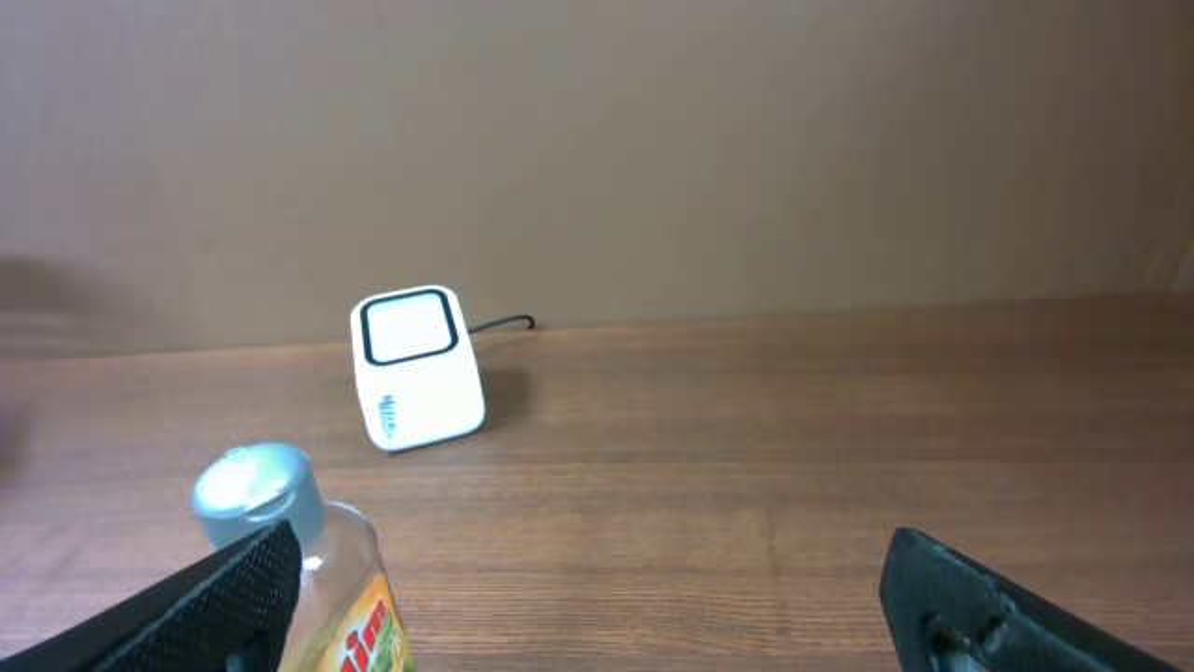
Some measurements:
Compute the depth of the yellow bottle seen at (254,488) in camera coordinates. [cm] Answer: 16.8cm.
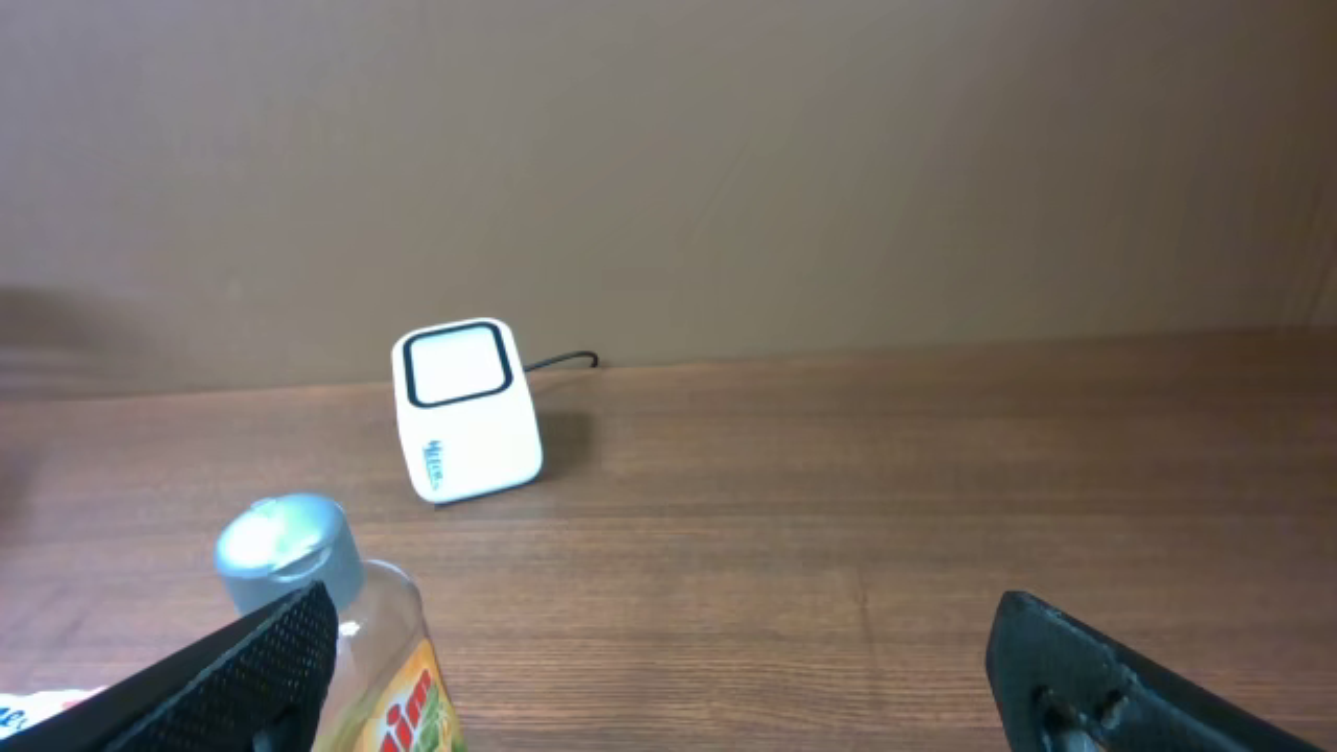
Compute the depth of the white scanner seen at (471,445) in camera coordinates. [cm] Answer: 45.0cm.
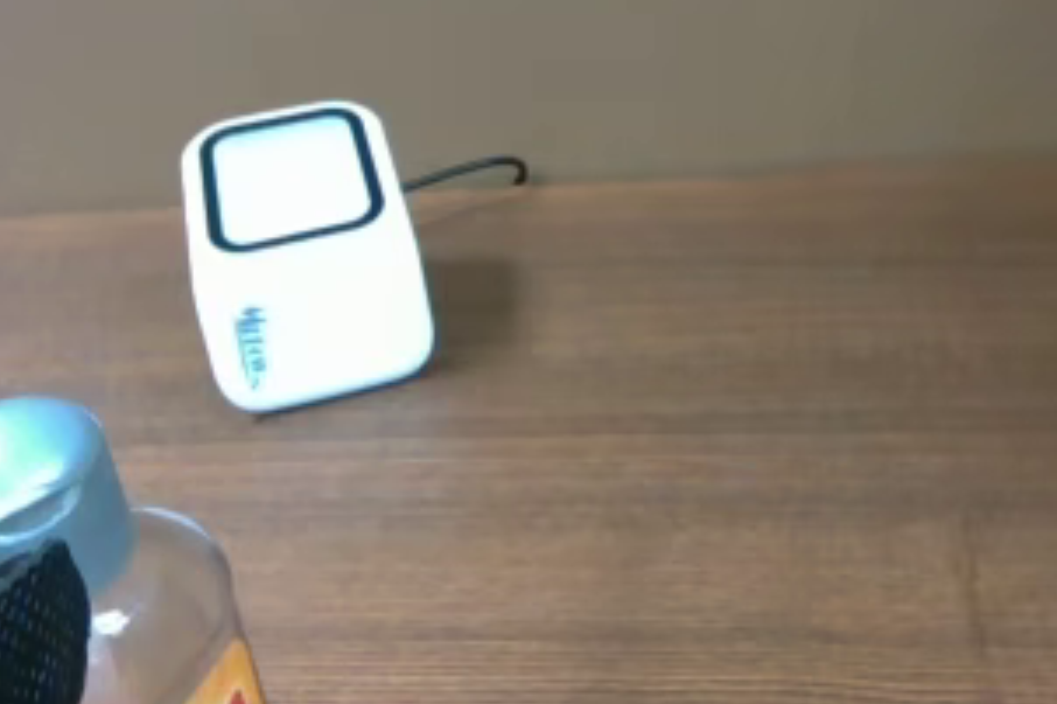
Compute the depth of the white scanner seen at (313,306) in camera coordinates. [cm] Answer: 45.0cm.
